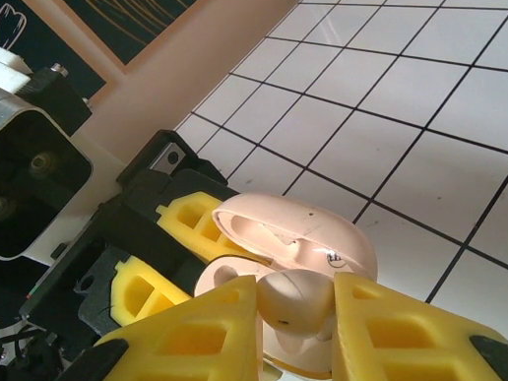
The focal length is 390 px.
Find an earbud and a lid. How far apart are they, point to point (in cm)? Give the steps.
Earbud: pixel (296, 297), depth ≈ 8.6 cm
Lid: pixel (298, 234), depth ≈ 10.4 cm
Offset across the image ≈ 1.0 cm
Depth offset = 10.4 - 8.6 = 1.8 cm
Total distance = √(offset across the image² + depth offset²) = √(1.0² + 1.8²) = 2.1 cm
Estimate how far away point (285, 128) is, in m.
0.531
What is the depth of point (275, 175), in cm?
48.1
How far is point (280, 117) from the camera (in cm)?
55.2
